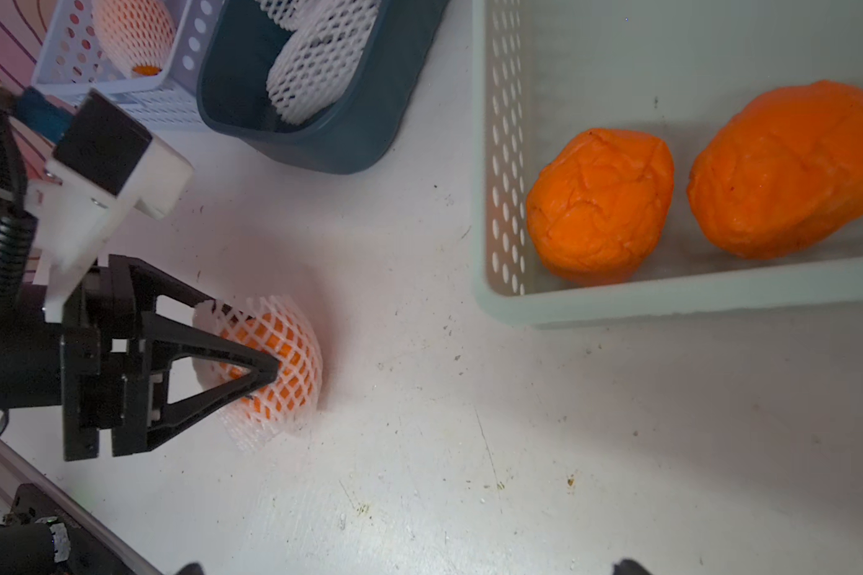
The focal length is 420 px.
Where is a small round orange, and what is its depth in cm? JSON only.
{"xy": [601, 195], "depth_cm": 18.2}
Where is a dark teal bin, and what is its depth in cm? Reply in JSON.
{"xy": [348, 133], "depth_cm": 27.3}
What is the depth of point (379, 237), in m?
0.306
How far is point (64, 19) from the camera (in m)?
0.436
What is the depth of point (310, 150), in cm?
28.4
